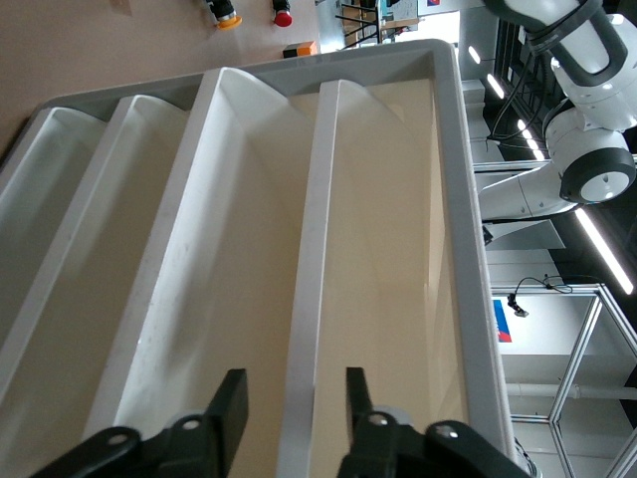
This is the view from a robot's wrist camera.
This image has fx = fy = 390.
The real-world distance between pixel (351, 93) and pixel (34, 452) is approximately 23.6 centimeters.
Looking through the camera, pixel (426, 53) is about 21.4 centimeters away.
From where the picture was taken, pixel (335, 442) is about 18.1 centimeters away.
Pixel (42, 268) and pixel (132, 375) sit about 9.0 centimeters from each other.
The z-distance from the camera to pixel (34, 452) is 16.9 centimeters.
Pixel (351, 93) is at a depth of 22.2 centimeters.
